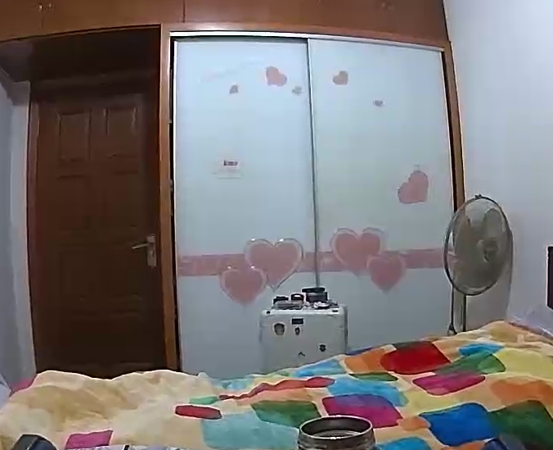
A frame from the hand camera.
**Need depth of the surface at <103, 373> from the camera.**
2.89m

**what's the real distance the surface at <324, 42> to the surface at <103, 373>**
2.33m

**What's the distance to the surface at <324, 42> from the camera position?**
2.57m

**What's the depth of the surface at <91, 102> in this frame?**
3.00m

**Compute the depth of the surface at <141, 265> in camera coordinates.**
2.97m

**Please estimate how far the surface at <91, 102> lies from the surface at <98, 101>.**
0.05m

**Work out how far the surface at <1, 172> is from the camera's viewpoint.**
2.71m

